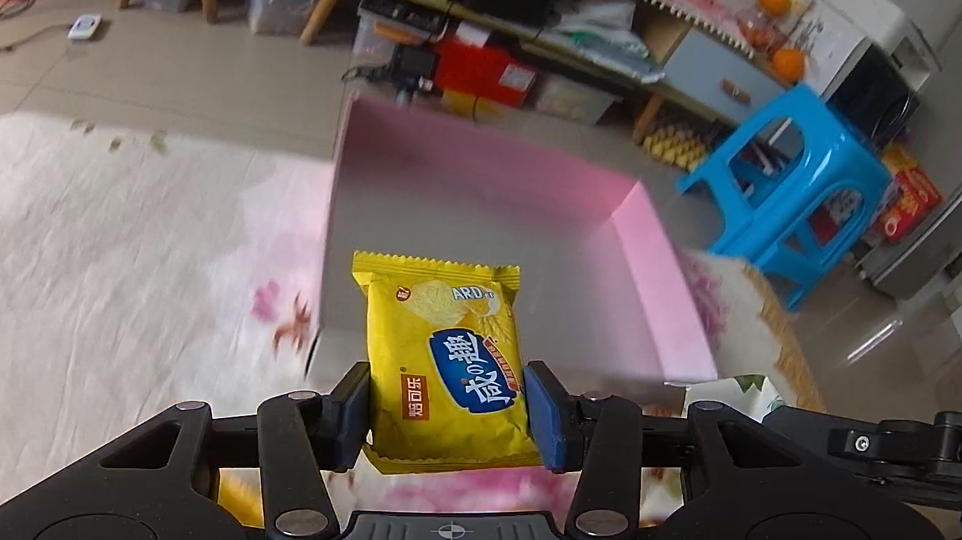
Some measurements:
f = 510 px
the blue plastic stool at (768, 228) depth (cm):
99.0
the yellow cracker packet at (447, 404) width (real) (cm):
4.5
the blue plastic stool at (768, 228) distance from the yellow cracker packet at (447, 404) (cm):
110.8
